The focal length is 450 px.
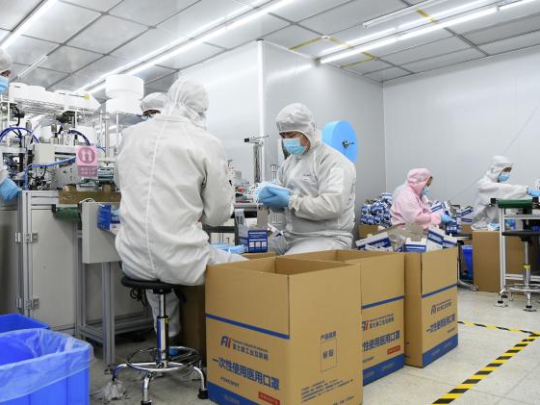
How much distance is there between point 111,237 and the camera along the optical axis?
6.91ft

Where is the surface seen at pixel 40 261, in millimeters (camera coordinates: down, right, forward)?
(309, -1205, 2341)

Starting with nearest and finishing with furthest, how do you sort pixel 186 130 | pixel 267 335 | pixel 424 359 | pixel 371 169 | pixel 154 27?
pixel 267 335 → pixel 186 130 → pixel 424 359 → pixel 154 27 → pixel 371 169

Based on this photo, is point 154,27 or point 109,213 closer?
point 109,213

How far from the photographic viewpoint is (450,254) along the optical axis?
2.31 meters

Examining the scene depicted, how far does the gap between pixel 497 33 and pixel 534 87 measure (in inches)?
36.5

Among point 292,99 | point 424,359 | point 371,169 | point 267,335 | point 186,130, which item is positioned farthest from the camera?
point 371,169

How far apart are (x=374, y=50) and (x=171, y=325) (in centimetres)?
466

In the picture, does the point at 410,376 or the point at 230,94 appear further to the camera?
the point at 230,94

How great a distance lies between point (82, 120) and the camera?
12.5 feet

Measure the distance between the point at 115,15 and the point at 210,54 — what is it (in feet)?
4.95

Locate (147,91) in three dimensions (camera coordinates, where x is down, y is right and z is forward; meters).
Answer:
(-1.77, -1.95, 7.12)

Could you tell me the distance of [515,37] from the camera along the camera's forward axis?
5338 mm

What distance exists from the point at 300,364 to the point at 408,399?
2.04ft

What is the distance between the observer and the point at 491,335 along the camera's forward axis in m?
2.69

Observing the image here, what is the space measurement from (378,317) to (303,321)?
25.7 inches

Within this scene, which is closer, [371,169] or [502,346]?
[502,346]

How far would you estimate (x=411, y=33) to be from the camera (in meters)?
5.05

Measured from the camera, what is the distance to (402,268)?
2.10 meters

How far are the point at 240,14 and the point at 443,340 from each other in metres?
3.65

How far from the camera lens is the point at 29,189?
247 cm

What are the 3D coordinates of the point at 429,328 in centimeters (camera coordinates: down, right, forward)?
(60, 76, 216)

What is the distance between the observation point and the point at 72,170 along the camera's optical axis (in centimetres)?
232
